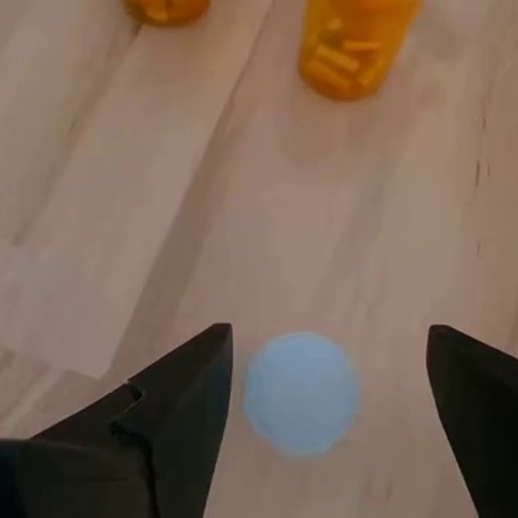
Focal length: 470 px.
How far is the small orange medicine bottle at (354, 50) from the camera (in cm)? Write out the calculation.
Physical size ≈ 3.8 cm
Edge pixels: (301, 50), (397, 50)
Size in the image = 397 - 301 = 96 px
Distance = focal length × physical size / size in the image = 470 × 3.8 / 96 = 18.6 cm
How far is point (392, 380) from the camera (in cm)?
16.7
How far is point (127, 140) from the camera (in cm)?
18.2
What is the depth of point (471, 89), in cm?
20.5
